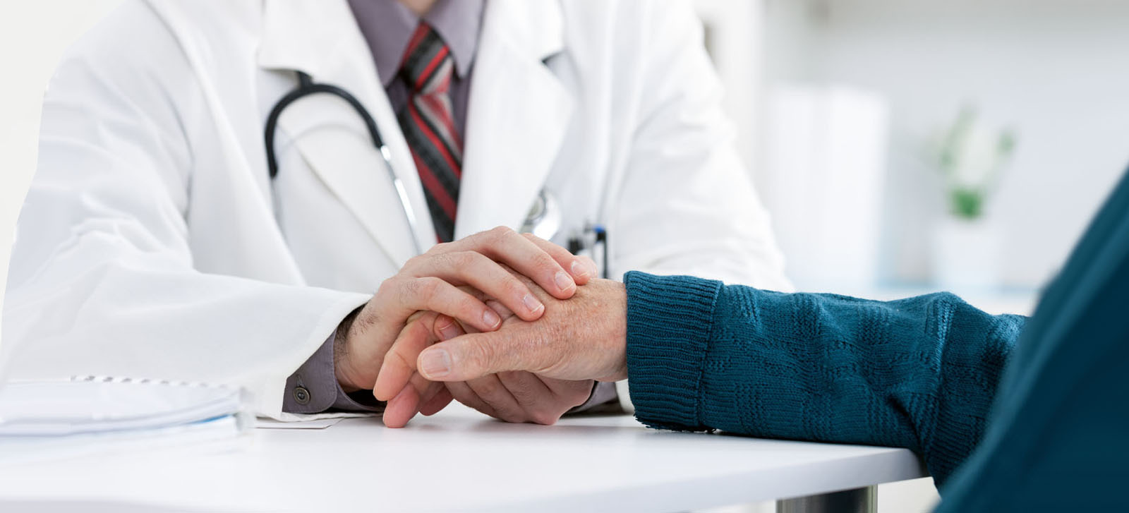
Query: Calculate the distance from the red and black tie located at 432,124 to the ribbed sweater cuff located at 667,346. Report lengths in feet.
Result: Around 1.4 ft.
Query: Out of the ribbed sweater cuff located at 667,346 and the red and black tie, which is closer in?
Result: The ribbed sweater cuff.
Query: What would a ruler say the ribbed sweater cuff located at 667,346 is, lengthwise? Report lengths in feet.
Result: Around 0.3 ft.
